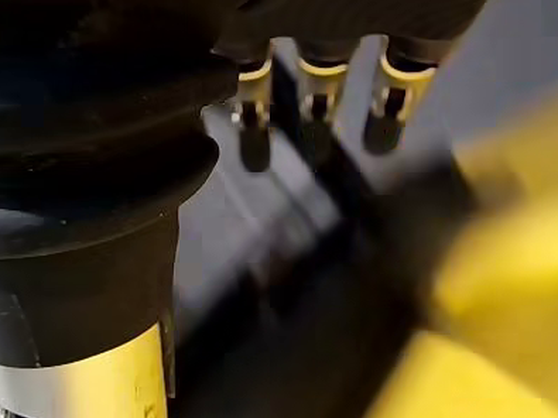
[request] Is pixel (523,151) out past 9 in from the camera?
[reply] Yes.
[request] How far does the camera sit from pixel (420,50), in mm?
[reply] About 117 mm.
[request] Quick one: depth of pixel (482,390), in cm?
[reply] About 17.6 cm.
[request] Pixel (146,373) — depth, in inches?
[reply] About 2.8 in.
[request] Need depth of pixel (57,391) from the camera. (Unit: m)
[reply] About 0.064 m.
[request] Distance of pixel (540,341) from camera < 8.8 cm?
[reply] No.
